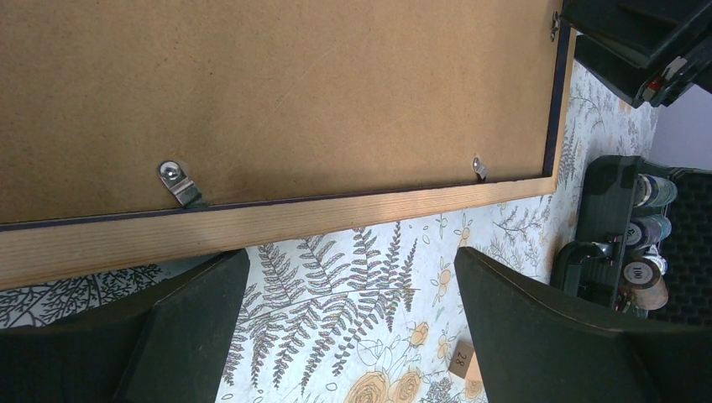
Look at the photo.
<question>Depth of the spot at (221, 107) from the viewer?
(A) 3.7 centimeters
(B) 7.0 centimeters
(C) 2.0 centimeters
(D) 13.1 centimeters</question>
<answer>D</answer>
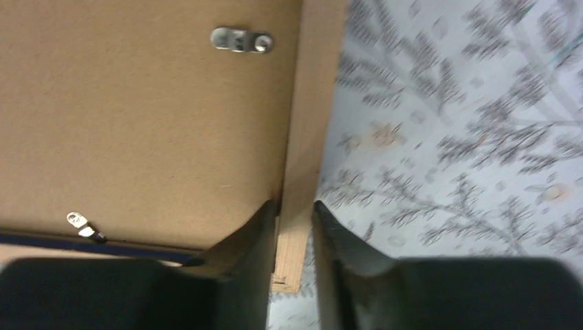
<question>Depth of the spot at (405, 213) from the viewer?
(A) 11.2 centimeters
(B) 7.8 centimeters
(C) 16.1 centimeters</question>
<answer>C</answer>
